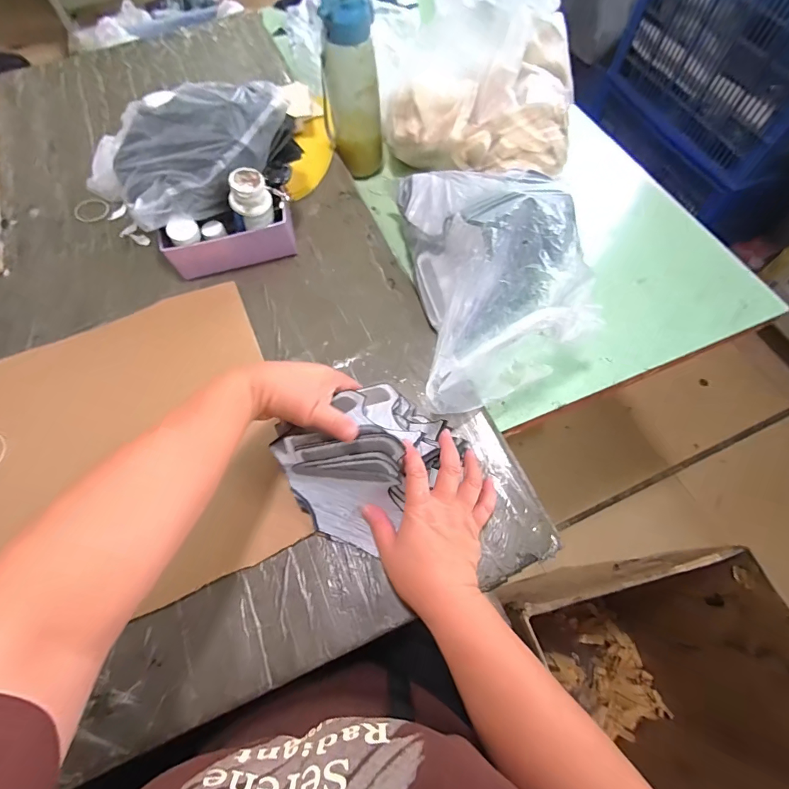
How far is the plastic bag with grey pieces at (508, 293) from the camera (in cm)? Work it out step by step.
Opposite edges: (448, 170), (484, 407)
Actual span ≈ 29.9 cm
Span in the image = √((484 − 448)² + (407 − 170)²) = 240 px
Focal length ≈ 400 px
Depth = focal length × actual span / span in the image = 400 × 29.9 / 240 = 49.8 cm
